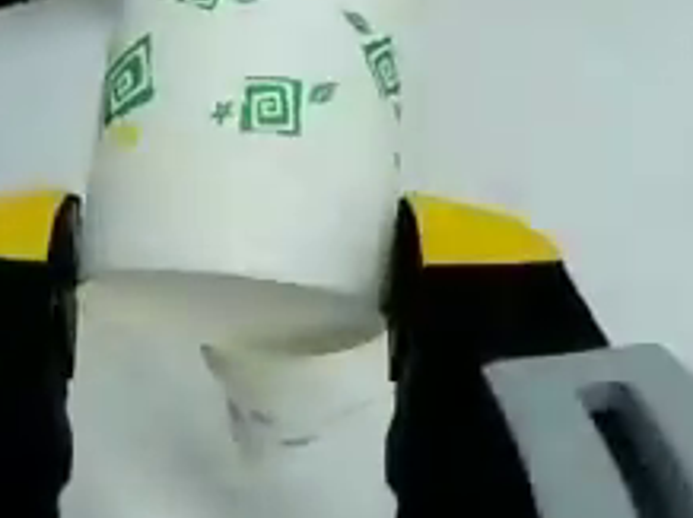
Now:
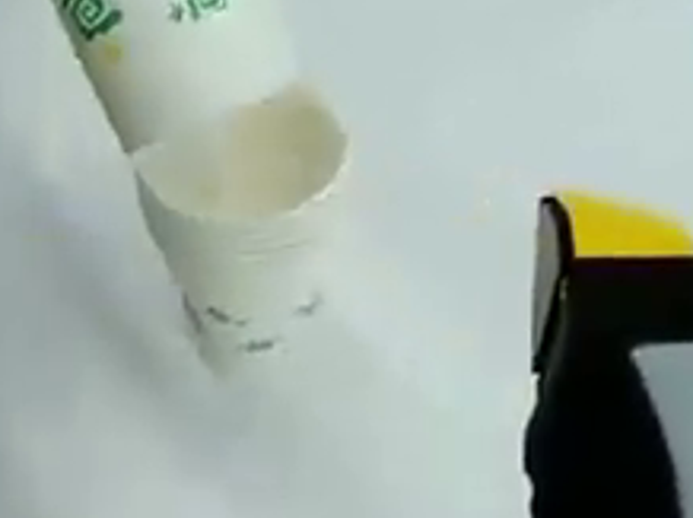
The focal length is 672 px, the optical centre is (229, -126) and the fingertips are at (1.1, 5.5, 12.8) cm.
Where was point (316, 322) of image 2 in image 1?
[353, 411]
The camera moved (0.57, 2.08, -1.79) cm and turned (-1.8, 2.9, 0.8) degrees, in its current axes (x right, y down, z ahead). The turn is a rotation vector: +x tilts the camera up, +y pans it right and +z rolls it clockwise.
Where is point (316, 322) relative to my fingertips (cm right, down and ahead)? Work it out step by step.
Same point in image 1: (353, 411)
Lens distortion: too large to triangulate
Depth by eye ≈ 24.3 cm
Right of the camera ≈ 3.8 cm
Down from the camera ≈ 19.5 cm
Offset = (right, down, depth) − fingertips = (3.8, 19.5, 24.3) − (1.1, 5.5, 12.8) = (2.7, 14.0, 11.5) cm
Is that point where the fingertips would close? no
